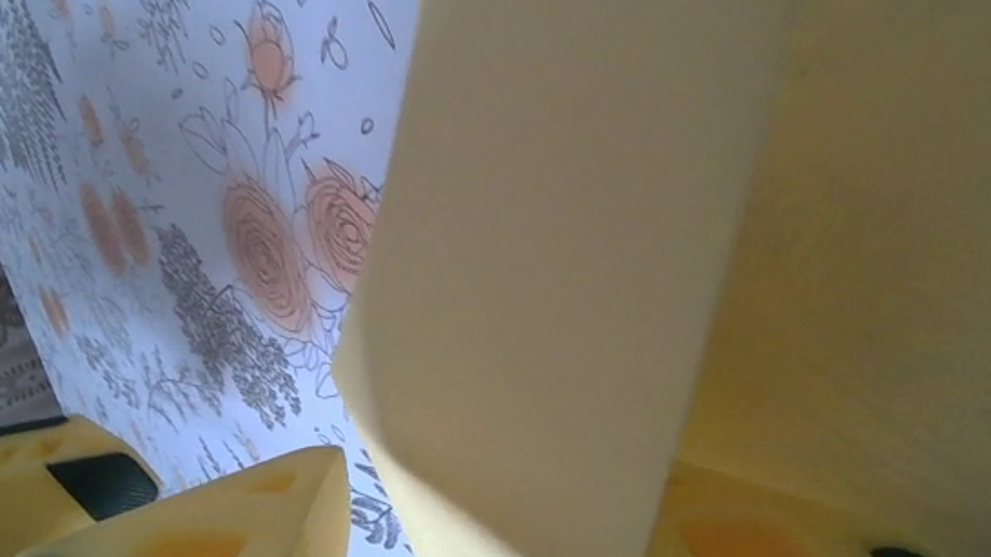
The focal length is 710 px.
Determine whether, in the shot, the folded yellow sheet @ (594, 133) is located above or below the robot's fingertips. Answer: The folded yellow sheet @ (594, 133) appears above the robot's fingertips in the shot.
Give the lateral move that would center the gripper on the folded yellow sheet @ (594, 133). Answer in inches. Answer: For the fingers to line up with the folded yellow sheet @ (594, 133), the hand should shift 0.5 inches right.
